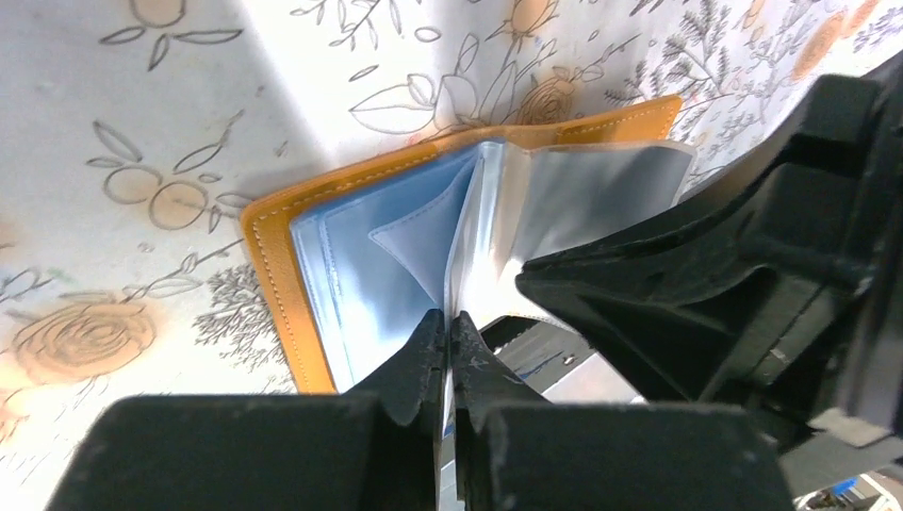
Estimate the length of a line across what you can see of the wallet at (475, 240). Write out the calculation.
Physical size ≈ 15.1 cm
Opposite edges: (266, 299), (683, 182)
Size in the image = sqrt((683 - 266)^2 + (299 - 182)^2) = 433 px
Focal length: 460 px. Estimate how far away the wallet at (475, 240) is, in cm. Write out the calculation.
Distance from the camera = focal length * physical size / size in the image = 460 * 15.1 / 433 = 16.0 cm
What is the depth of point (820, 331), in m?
0.080
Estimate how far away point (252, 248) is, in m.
0.121
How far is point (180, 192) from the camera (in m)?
0.101
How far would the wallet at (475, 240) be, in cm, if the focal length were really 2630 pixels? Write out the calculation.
Distance from the camera = focal length * physical size / size in the image = 2630 * 15.1 / 433 = 91.7 cm
